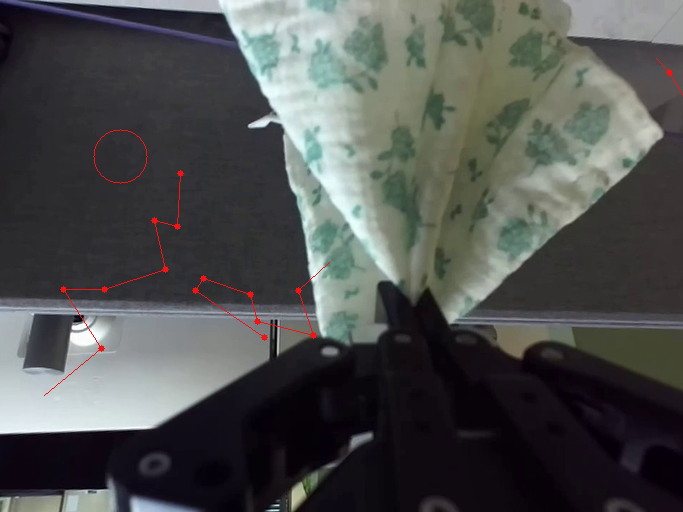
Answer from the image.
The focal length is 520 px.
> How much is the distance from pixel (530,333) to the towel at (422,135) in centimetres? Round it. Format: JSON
{"result_cm": 101}
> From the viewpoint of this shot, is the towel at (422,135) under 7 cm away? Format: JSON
{"result": false}
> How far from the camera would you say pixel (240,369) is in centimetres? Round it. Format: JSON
{"result_cm": 82}
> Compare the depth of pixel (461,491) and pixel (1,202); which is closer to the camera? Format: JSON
{"result": "pixel (461,491)"}
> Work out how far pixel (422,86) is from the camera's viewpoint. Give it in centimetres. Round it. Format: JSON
{"result_cm": 15}
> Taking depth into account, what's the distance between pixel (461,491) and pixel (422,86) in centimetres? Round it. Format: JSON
{"result_cm": 11}
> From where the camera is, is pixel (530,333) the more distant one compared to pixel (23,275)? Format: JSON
{"result": true}
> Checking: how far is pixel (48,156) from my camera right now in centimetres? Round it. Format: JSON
{"result_cm": 60}
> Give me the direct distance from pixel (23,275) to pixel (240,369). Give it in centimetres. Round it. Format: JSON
{"result_cm": 37}
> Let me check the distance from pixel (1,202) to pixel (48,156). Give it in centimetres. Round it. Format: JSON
{"result_cm": 8}
